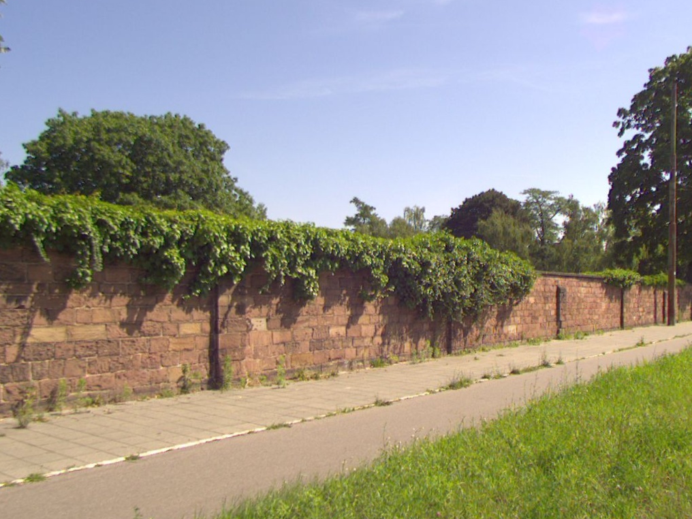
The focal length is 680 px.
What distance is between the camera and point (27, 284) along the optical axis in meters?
8.02

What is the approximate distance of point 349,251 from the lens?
12343 mm

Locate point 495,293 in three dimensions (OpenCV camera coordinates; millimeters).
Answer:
(3908, 861, 17483)

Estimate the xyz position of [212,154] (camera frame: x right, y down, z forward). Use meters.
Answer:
(-11.47, -8.65, 59.73)

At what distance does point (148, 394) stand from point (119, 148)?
47.7 meters

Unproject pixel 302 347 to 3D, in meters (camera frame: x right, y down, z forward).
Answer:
(-0.73, 1.48, 11.71)

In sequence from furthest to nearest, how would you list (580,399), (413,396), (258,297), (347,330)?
(347,330) → (258,297) → (413,396) → (580,399)

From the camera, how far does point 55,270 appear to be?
8318 millimetres

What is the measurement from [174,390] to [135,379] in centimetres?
56

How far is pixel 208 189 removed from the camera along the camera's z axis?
57581 millimetres

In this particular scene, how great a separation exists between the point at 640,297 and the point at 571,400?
2071 cm

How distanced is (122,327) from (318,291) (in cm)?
397

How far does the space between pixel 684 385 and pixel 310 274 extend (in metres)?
6.16

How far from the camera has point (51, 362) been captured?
818 centimetres

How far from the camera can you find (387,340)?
44.9 feet

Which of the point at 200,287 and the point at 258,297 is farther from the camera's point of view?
the point at 258,297

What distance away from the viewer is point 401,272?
43.6 ft

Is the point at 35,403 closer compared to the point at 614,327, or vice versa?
the point at 35,403

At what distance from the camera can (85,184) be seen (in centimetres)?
5204

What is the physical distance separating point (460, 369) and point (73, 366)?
20.8 feet

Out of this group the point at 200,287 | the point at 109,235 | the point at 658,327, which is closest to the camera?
the point at 109,235

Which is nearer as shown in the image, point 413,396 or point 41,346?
point 41,346

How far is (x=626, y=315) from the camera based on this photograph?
27.0 meters
